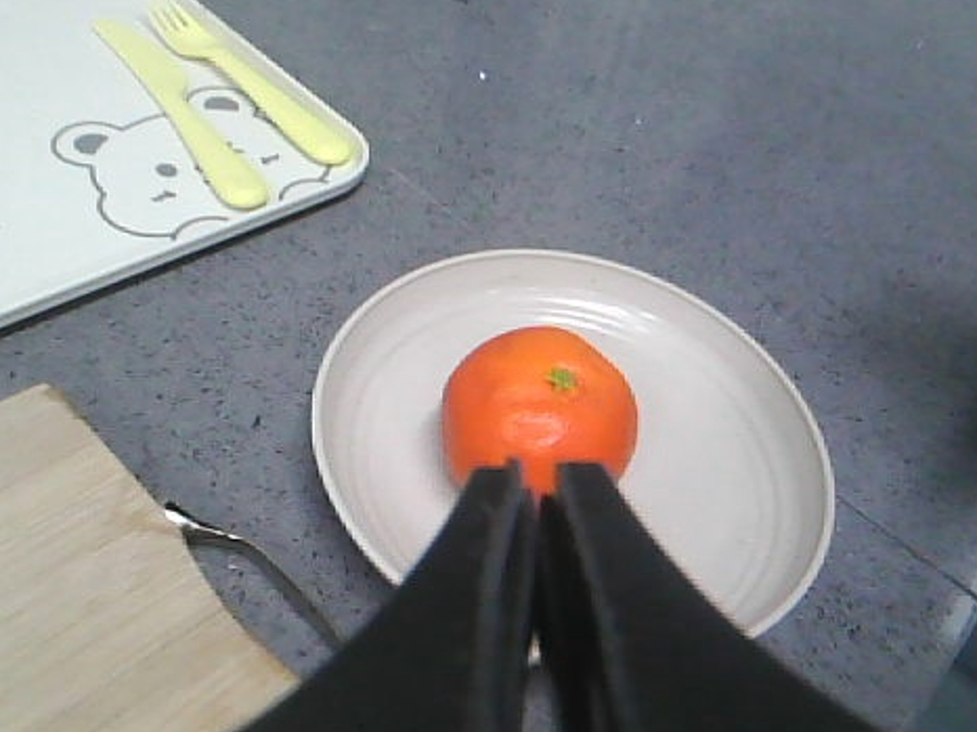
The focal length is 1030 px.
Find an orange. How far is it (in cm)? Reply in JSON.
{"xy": [537, 395], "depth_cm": 35.3}
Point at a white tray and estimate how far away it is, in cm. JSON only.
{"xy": [19, 154], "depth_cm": 47.0}
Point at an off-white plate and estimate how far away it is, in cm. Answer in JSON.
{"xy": [728, 483], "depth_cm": 41.1}
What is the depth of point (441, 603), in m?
0.087
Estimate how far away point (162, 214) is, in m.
0.459
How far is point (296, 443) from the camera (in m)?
0.389
